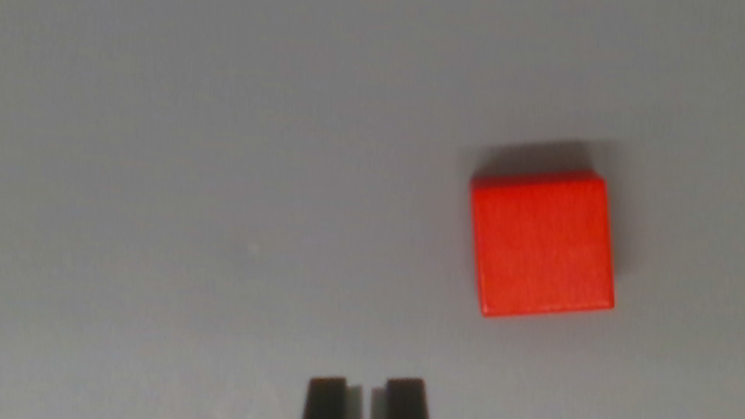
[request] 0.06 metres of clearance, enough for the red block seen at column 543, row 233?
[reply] yes
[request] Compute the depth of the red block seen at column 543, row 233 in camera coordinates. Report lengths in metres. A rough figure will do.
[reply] 0.36
